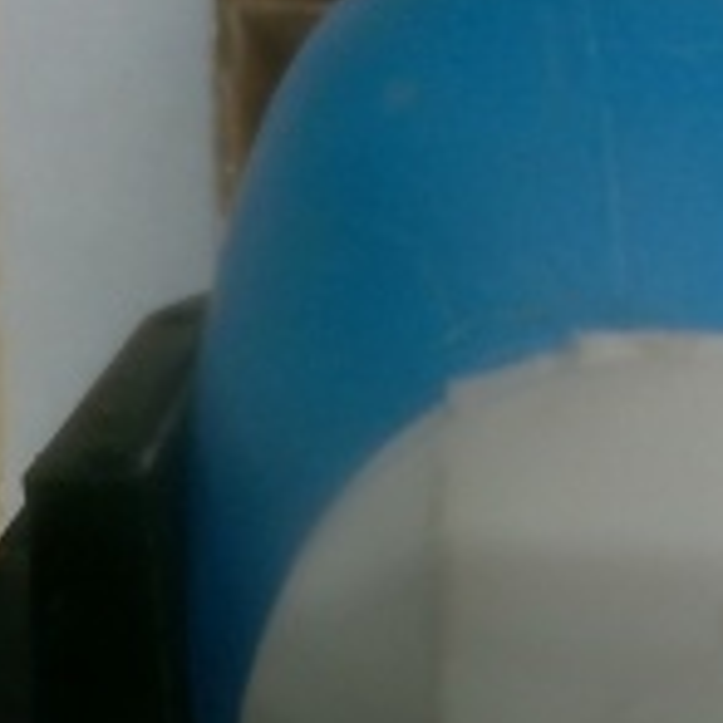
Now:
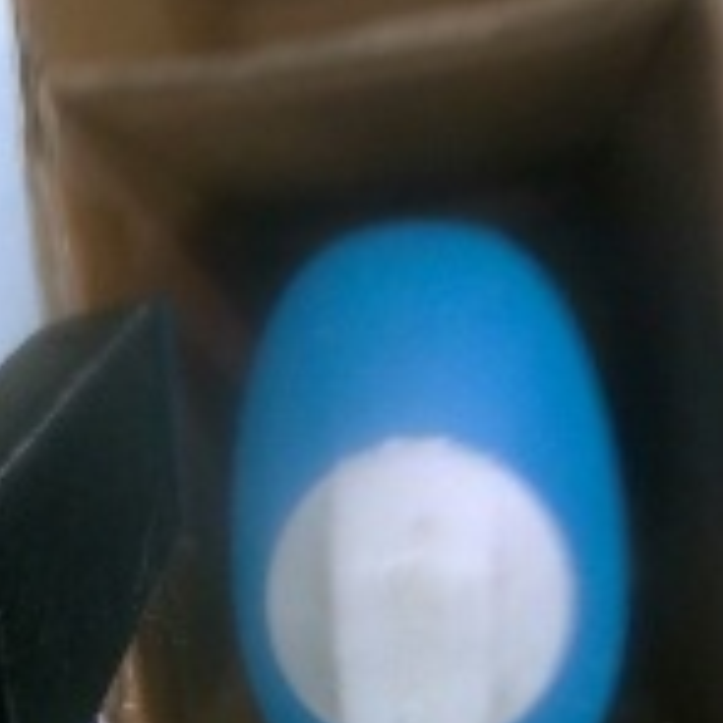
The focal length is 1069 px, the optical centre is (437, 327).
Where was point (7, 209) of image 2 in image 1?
[127, 80]
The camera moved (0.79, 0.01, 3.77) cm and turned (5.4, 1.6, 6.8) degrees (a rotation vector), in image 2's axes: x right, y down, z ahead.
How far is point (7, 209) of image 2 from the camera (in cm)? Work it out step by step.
Same point in image 1: (127, 80)
Lens distortion: small
Corrected for the turn = (127, 80) rotated by (-5.4, -1.6, -6.8) degrees = (78, 222)
Shift in x = 78 - 7 = 71 px
Pixels from centre = 78 - 437 = -359 px
Depth = (focal length * move right - pixels from centre * move ahead) / shift = (1069 * 0.79 - (-359) * 3.77) / 71 = (844.51 - (-1353.43)) / 71 = 2197.94 / 71 = 31.0 cm
